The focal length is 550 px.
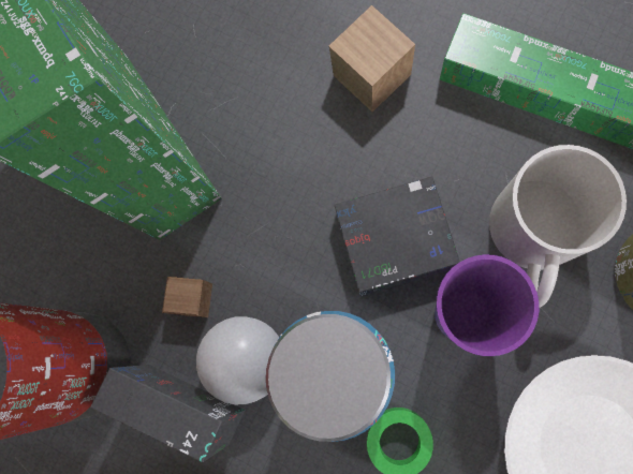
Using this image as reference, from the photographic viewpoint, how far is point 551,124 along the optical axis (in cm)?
46.6

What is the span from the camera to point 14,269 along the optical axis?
491mm

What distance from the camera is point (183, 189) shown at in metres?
0.426

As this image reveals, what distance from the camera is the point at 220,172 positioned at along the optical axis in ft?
1.604

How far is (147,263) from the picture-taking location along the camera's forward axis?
0.479 m

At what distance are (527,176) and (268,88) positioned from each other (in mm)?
238

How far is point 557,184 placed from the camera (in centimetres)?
44.9

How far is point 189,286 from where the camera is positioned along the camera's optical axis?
1.448 ft

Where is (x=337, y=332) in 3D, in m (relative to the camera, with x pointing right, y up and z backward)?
(0.012, -0.053, -0.300)

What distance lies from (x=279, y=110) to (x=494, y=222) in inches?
8.31

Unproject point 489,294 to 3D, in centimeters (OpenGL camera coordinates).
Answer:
(13.6, -4.5, -41.8)

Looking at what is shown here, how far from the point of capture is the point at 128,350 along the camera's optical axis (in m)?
0.464
